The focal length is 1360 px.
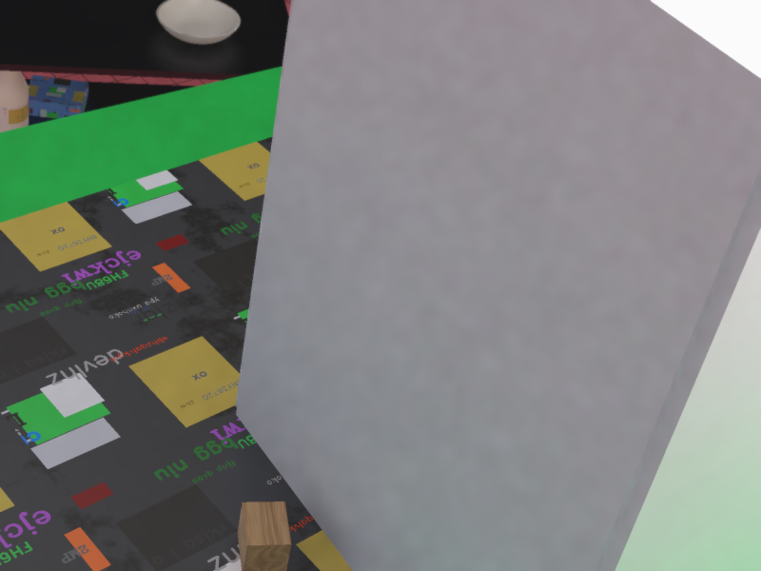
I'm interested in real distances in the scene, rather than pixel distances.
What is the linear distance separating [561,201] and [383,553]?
10.87 inches

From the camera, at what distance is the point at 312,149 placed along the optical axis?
2.295 ft

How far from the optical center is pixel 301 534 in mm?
793

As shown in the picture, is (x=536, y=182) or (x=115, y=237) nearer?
(x=536, y=182)

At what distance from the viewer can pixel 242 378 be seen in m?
0.839

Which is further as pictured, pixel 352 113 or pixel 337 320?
pixel 337 320

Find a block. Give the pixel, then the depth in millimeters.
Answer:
[263, 537], 752 millimeters

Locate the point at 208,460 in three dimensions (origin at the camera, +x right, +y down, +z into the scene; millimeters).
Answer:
(-105, 106, 826)

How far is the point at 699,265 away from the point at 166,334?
1.612 ft

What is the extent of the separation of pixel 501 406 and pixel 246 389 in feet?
0.856

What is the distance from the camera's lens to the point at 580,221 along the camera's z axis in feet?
1.769

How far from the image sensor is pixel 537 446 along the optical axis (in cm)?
60.0

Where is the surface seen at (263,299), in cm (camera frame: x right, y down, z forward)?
(-6.8, 0.8, 78.8)

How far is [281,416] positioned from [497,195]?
0.277 m

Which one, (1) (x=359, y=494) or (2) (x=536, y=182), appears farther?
(1) (x=359, y=494)

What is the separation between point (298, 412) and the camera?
786mm

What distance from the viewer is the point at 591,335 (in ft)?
1.808

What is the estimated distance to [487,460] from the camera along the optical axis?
63.6 cm
